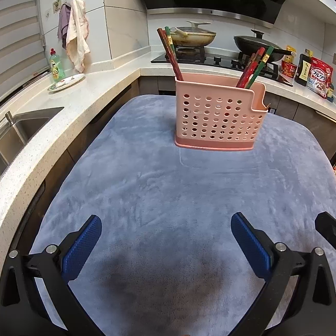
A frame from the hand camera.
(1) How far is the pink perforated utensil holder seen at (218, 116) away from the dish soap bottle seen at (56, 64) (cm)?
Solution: 90.7 centimeters
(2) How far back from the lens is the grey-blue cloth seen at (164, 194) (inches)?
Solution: I'd estimate 10.3 inches.
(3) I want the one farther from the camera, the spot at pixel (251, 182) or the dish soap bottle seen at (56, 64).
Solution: I think the dish soap bottle seen at (56, 64).
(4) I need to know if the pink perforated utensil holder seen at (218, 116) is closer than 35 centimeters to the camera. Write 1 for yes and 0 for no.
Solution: 1
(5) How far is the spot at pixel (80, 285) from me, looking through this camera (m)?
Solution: Around 0.158 meters.
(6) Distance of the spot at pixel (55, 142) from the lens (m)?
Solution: Its depth is about 0.280 meters.
